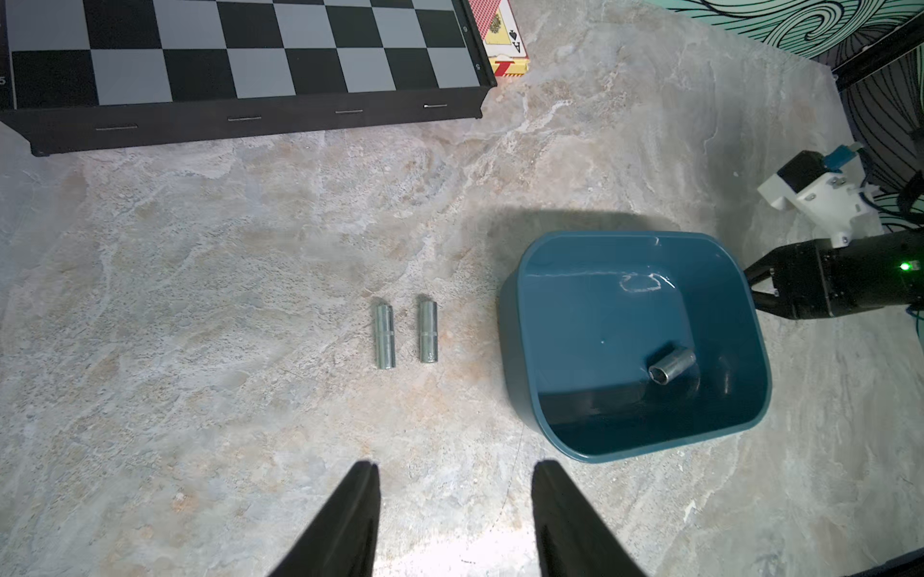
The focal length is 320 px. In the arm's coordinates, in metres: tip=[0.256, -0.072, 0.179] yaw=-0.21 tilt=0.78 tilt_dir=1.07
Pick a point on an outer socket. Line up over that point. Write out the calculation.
Outer socket: at (383, 311)
Going straight down, the gripper lands at: (398, 422)
Offset right in the picture: about -0.017 m
Offset up in the picture: about 0.080 m
Picture right, in the arm's axes = (cos(yaw), sin(yaw)) = (cos(-0.21), sin(-0.21)) = (0.978, -0.208)
Picture up, in the arm's axes = (-sin(yaw), cos(yaw)) = (0.208, 0.978)
Move = offset right * picture right + offset up * picture up = -0.017 * (0.978, -0.208) + 0.080 * (0.208, 0.978) = (0.000, 0.082) m
New position = tip + move = (0.256, -0.072) + (0.000, 0.082) = (0.256, 0.010) m
Distance to move = sqrt(0.000^2 + 0.082^2) = 0.082 m
Lined up already (within 0.02 m)? 0.082 >= 0.02, so no
